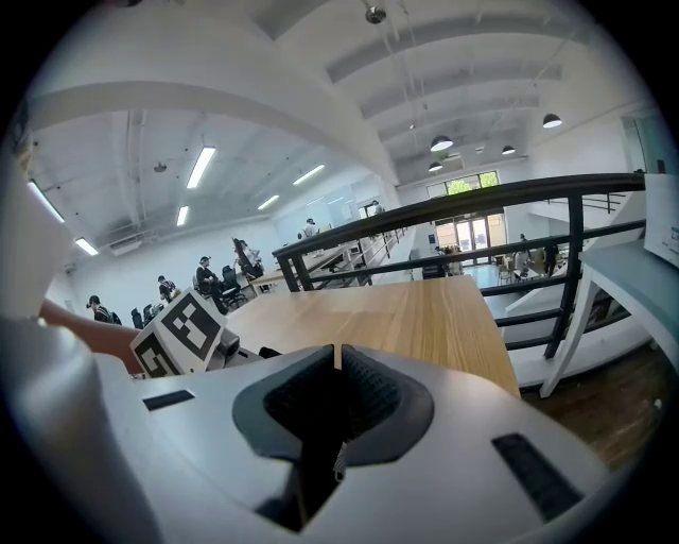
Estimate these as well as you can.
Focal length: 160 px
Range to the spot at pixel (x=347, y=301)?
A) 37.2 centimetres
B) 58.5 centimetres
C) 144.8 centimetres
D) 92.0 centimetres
B

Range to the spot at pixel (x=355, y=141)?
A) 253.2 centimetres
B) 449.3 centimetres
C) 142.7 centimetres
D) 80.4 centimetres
A

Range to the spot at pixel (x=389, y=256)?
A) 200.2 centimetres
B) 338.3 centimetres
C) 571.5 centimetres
B

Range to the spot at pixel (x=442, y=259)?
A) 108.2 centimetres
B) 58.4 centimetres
B

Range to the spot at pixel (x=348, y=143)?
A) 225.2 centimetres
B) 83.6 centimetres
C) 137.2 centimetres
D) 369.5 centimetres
A

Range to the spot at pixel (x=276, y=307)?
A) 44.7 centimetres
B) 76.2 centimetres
B

